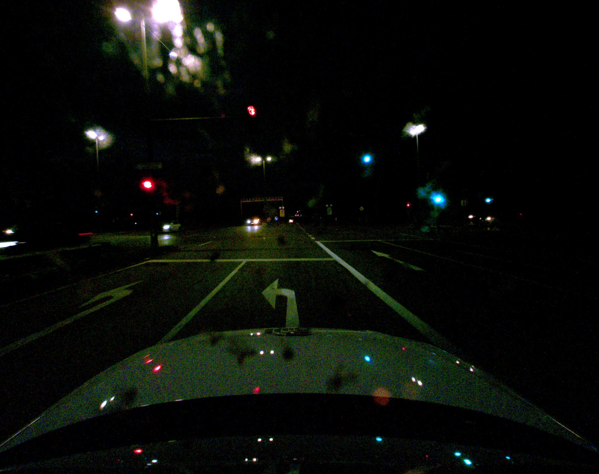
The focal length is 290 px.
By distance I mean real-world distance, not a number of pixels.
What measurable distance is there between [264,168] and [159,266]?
40113mm

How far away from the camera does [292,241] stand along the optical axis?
18.3 metres

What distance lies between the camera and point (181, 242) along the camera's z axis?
19290 millimetres

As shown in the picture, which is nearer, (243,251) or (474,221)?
(243,251)

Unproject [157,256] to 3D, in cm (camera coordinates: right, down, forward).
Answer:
(-599, 81, 1192)

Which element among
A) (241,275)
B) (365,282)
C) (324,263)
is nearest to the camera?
(365,282)

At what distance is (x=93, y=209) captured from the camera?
3158 cm

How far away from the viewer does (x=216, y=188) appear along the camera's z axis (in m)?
47.5

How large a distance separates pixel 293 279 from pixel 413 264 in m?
4.12

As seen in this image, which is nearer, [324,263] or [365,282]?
[365,282]

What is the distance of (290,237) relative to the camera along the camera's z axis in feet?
73.1

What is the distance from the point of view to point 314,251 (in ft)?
42.4

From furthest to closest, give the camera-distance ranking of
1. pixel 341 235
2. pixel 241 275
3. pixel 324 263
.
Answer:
pixel 341 235 → pixel 324 263 → pixel 241 275

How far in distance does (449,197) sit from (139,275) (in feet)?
199

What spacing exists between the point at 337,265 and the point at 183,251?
26.2 feet

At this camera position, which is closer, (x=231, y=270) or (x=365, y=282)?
(x=365, y=282)

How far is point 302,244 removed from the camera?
16.4m

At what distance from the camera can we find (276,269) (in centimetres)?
870

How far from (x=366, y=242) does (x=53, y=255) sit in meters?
14.1

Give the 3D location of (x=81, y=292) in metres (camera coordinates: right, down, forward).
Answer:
(-4.77, 1.19, 6.14)

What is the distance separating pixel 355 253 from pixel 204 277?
6.65 meters

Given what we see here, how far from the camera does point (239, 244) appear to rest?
17106mm

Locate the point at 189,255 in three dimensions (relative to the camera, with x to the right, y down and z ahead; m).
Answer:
(-4.60, 0.79, 11.87)
